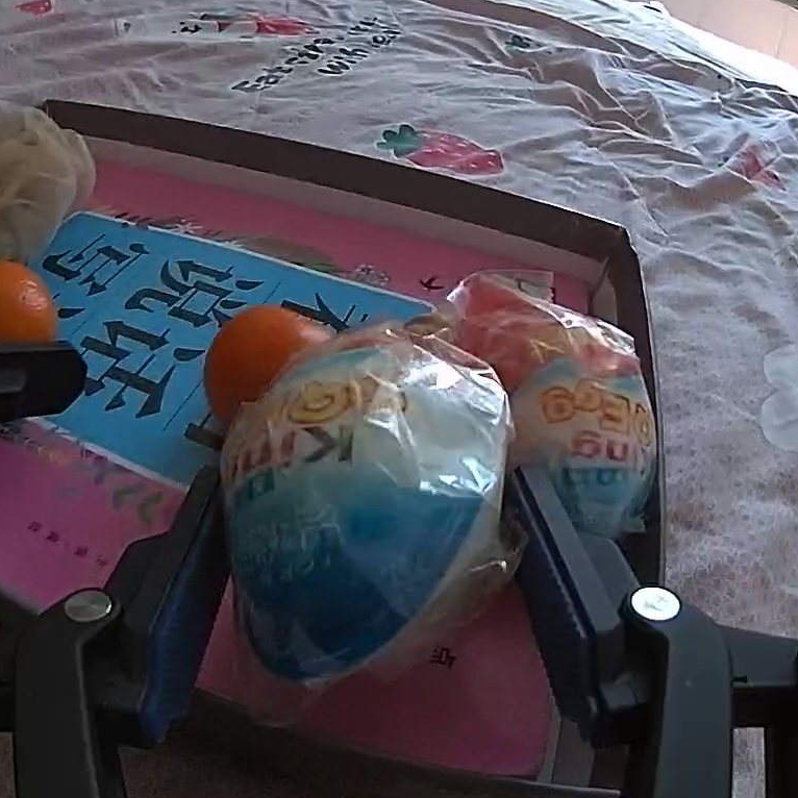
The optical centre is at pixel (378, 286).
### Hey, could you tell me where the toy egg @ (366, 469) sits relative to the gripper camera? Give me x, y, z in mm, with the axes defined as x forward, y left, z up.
(92, 1, -22)

